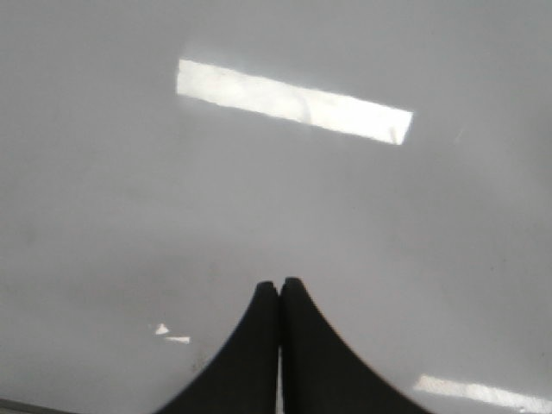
depth of the board located at (388,224)	20.1 cm
estimated depth of point (260,77)	20.9 cm
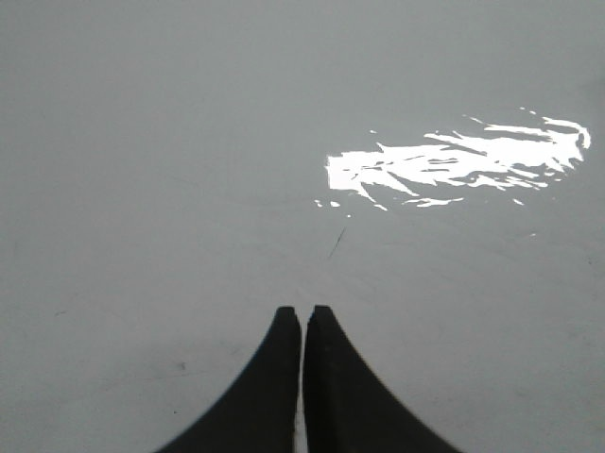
depth of the board located at (190,170)	23.5 cm
estimated depth of point (436,195)	22.6 cm
